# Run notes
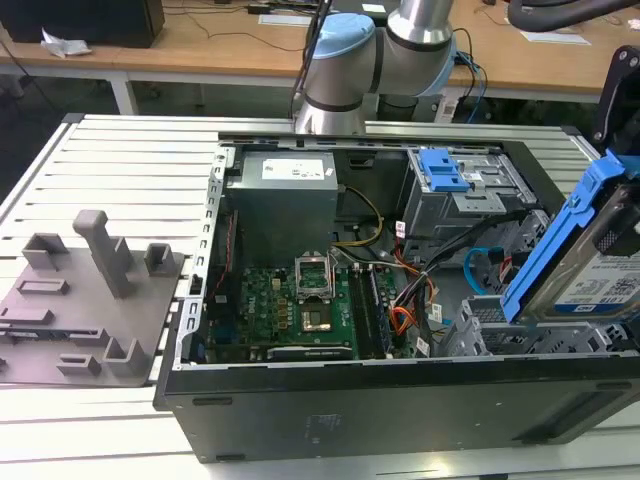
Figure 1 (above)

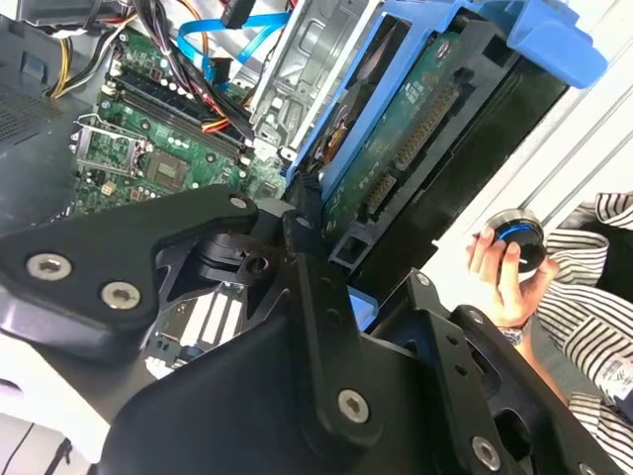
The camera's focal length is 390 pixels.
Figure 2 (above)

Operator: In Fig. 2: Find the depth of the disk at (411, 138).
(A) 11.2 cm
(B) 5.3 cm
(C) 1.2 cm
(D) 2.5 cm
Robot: (A)
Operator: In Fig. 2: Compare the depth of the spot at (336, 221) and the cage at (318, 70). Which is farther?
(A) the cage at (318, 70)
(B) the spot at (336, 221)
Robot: (A)
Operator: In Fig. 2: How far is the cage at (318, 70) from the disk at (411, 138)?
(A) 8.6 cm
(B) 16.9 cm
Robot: (B)
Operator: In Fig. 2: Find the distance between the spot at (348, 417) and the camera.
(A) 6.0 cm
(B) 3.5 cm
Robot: (A)
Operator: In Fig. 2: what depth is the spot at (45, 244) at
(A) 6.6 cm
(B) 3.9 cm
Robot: (A)
